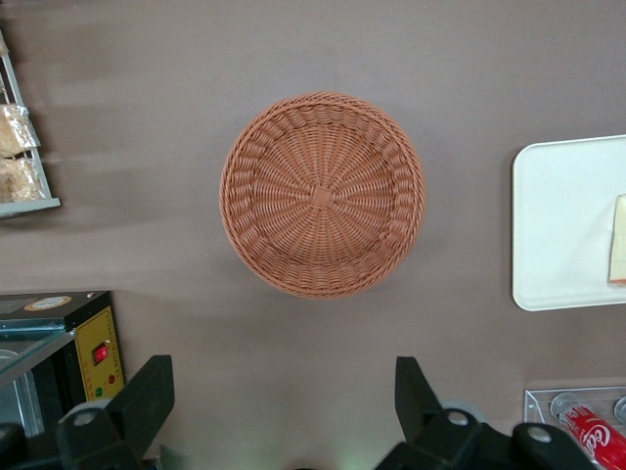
<question>What distance is the spot at pixel column 197, row 82 from the camera at, in inches? Return JSON.</question>
<answer>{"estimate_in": 22.2}</answer>
<question>What distance is the spot at pixel column 117, row 403 from the camera at, in inches? Return JSON.</question>
<answer>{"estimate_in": 4.5}</answer>
<question>What distance is the spot at pixel column 447, row 351 from the camera at, in inches? Return JSON.</question>
<answer>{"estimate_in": 25.2}</answer>
<question>What distance is the spot at pixel column 483, row 305 from the camera at, in inches? Return JSON.</question>
<answer>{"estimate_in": 24.5}</answer>
<question>What distance is the spot at pixel column 504, row 68 from the camera at, in inches? Return JSON.</question>
<answer>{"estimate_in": 21.6}</answer>
